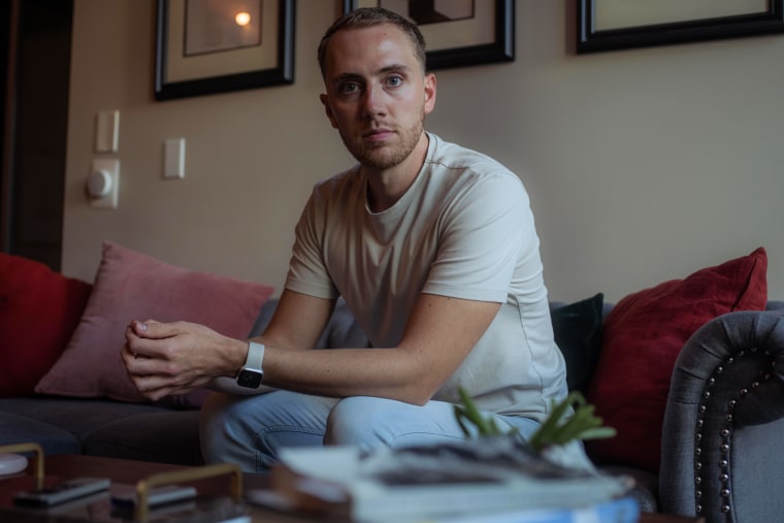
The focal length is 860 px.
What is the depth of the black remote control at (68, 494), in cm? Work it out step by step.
Opposite edges: (17, 504), (110, 480)
Real span parallel to the image plane ≈ 10.9 cm
Span in pixels = √((110 - 17)² + (504 - 480)²) = 96 px
Depth = focal length · real span / span in pixels = 860 · 10.9 / 96 = 97.6 cm
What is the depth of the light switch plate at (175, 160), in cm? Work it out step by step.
Opposite edges: (174, 138), (173, 178)
Real span parallel to the image plane ≈ 13.7 cm
Span in pixels = √((174 - 173)² + (178 - 138)²) = 40 px
Depth = focal length · real span / span in pixels = 860 · 13.7 / 40 = 294.6 cm
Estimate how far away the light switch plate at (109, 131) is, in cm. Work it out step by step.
Opposite edges: (108, 110), (107, 153)
Real span parallel to the image plane ≈ 15.5 cm
Span in pixels = √((108 - 107)² + (153 - 110)²) = 43 px
Depth = focal length · real span / span in pixels = 860 · 15.5 / 43 = 310.0 cm
